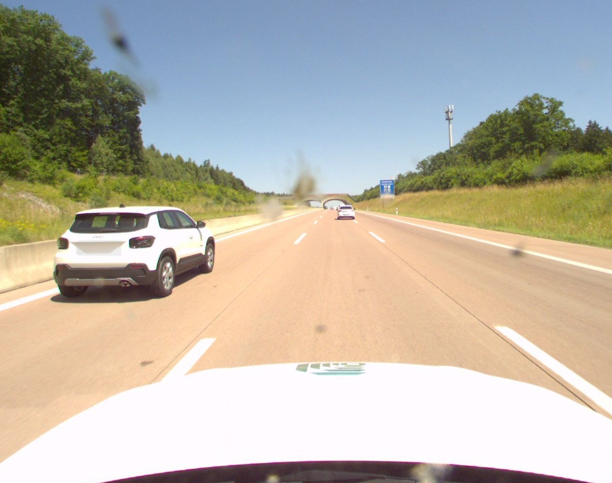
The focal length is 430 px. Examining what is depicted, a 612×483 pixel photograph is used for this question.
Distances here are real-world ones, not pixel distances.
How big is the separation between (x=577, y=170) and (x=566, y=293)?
108ft

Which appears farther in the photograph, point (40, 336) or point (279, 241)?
point (279, 241)

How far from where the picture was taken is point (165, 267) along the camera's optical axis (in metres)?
7.45

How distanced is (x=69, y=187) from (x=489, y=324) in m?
64.4

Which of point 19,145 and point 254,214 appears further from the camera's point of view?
point 19,145

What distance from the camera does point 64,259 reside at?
196 inches

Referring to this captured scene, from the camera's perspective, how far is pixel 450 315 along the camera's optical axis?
571 cm

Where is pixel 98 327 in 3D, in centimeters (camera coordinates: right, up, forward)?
(-241, -97, 526)

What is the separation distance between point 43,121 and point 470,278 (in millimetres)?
84113

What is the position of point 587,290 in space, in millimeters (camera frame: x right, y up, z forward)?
(4763, -801, 7110)

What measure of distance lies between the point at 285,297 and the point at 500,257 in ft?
23.1

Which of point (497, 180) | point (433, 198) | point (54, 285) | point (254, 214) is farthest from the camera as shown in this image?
point (433, 198)

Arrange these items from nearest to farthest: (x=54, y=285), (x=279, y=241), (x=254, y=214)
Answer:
(x=54, y=285) < (x=279, y=241) < (x=254, y=214)

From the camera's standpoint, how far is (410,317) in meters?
5.73

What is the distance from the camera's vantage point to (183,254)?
8332mm

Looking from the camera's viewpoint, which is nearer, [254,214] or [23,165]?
[254,214]

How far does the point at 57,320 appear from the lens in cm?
607

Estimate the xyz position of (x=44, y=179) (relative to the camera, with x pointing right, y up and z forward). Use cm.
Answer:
(-3664, 883, 6185)

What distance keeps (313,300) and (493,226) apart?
2135 centimetres

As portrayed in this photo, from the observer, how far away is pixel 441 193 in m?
63.2

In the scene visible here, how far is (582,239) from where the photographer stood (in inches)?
643

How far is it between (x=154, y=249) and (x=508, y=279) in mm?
6504

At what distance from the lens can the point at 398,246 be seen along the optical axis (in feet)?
49.4
